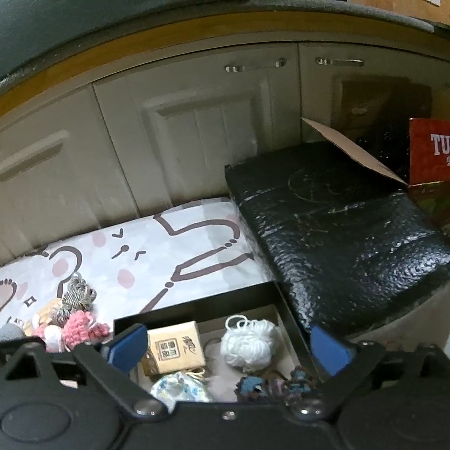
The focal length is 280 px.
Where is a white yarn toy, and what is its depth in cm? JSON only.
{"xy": [249, 344], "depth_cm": 28.5}
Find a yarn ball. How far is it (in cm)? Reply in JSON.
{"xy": [80, 329], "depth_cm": 32.9}
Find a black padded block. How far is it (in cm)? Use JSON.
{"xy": [353, 255], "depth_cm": 31.5}
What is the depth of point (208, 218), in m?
0.524
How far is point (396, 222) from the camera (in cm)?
33.4
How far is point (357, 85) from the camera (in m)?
0.438
